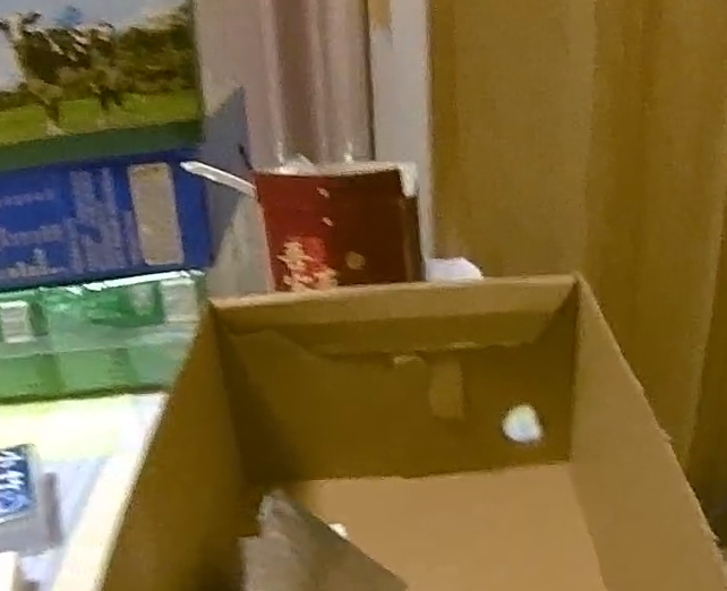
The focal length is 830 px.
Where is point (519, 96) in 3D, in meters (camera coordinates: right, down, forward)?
(0.140, -0.186, 0.762)

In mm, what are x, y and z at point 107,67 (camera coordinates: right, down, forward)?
(-169, -155, 535)

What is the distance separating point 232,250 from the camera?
0.625 metres

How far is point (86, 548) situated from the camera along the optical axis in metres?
0.484

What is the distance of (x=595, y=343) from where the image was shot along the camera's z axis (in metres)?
0.430

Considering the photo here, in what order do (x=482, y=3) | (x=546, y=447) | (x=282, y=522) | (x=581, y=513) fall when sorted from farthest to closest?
(x=482, y=3), (x=546, y=447), (x=581, y=513), (x=282, y=522)

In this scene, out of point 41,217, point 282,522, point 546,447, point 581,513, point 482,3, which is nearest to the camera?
point 282,522

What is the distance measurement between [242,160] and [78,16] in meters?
0.203

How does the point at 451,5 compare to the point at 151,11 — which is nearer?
the point at 151,11

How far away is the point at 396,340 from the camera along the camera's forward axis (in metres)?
0.479

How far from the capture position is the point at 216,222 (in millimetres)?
601

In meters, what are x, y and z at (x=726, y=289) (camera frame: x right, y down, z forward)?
(0.387, -0.016, 0.856)

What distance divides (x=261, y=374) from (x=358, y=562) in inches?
6.09

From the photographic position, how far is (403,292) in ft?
1.537

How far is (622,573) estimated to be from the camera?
38.5 centimetres

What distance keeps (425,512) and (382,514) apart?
0.084ft

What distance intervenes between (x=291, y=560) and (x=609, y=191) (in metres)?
0.585

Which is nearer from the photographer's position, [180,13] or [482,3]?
[180,13]

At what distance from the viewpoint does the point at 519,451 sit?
0.513 m

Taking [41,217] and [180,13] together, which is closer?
[180,13]

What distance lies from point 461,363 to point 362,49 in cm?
112.6

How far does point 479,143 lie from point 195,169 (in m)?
0.316

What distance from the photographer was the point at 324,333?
47.8 centimetres
